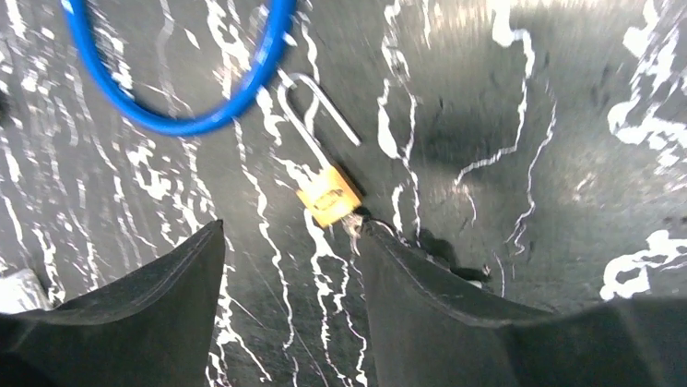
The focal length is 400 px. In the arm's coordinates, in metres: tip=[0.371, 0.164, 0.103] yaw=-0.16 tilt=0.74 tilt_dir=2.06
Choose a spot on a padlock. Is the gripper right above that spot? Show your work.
Padlock: at (329, 194)
Going straight down, the gripper lands at: (356, 167)
Offset right in the picture ≈ -0.011 m
Offset up in the picture ≈ -0.013 m
Picture right, in the arm's axes = (cos(yaw), sin(yaw)) = (cos(-0.16), sin(-0.16)) = (0.987, -0.159)
Picture up, in the arm's axes = (-sin(yaw), cos(yaw)) = (0.159, 0.987)
Move = offset right × picture right + offset up × picture up = -0.011 × (0.987, -0.159) + (-0.013) × (0.159, 0.987) = (-0.013, -0.011) m
Goal = tip + move = (0.371, 0.164) + (-0.013, -0.011) = (0.358, 0.153) m
Length of the move = √((-0.013)² + (-0.011)²) = 0.017 m
Lined up (within 0.02 m)? 0.017 < 0.02, so yes
